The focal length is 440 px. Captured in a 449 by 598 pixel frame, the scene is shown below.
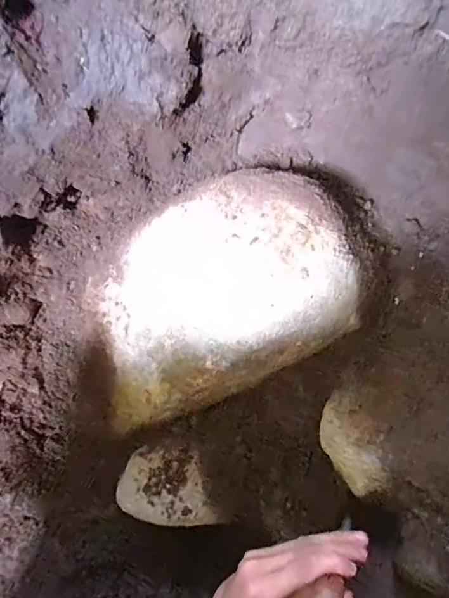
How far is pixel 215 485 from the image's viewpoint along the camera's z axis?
1.670 ft

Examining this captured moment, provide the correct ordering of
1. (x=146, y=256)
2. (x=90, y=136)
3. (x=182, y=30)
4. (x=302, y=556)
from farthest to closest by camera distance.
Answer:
(x=146, y=256) > (x=90, y=136) > (x=182, y=30) > (x=302, y=556)

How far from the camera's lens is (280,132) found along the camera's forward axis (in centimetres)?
50.7

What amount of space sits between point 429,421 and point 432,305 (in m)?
0.124

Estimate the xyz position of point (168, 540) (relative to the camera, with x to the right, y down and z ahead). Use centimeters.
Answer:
(-7.3, 31.5, 56.9)

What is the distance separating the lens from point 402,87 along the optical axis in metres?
0.430

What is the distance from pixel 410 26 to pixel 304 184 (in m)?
0.162

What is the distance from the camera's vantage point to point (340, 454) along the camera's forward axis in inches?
17.34

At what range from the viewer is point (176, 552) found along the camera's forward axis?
564 mm

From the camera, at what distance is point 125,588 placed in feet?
1.783

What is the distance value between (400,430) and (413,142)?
295mm

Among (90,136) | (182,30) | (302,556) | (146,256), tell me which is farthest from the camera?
(146,256)

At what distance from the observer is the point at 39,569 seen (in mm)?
524

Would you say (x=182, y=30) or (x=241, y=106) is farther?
(x=241, y=106)

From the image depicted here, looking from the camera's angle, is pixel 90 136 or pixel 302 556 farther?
pixel 90 136

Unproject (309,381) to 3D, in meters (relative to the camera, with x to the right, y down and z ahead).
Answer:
(0.105, 0.101, 0.536)

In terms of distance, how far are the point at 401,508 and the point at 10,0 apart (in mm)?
586

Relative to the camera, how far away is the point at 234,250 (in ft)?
1.363

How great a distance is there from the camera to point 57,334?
0.567 m

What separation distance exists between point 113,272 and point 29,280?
0.389 feet

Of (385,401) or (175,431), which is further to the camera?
(175,431)

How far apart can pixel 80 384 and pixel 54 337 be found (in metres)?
0.070

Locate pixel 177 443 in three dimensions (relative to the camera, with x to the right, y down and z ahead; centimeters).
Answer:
(-5.4, 16.8, 50.8)
